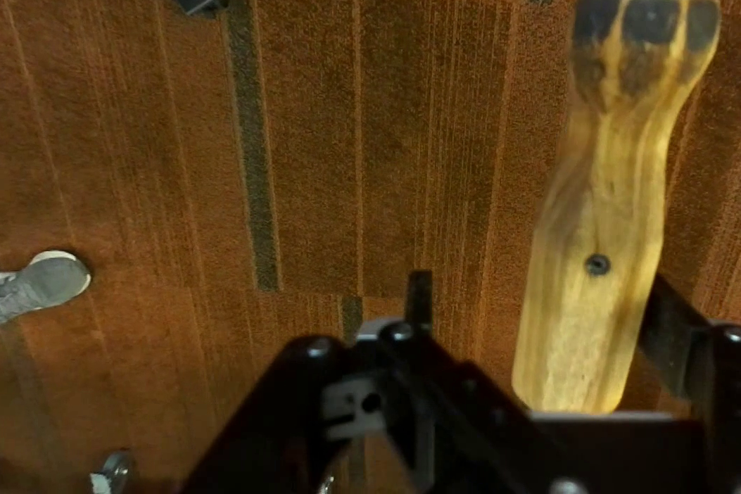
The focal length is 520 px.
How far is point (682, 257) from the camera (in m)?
1.099
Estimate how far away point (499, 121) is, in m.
0.976
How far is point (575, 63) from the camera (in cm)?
12.9
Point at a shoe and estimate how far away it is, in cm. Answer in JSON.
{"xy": [48, 283], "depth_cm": 109.5}
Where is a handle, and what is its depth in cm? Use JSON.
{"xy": [590, 269], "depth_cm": 13.6}
